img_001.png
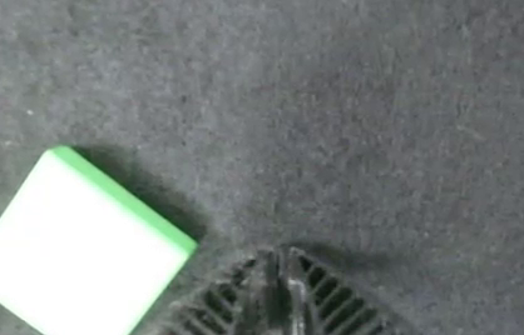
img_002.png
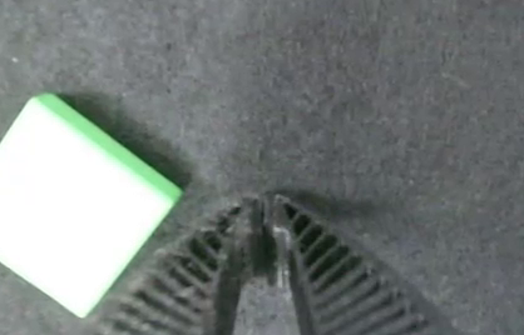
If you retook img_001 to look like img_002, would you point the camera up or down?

down

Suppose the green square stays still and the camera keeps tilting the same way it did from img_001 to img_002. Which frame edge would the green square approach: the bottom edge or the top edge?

the top edge

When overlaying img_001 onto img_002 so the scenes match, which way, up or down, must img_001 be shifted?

up

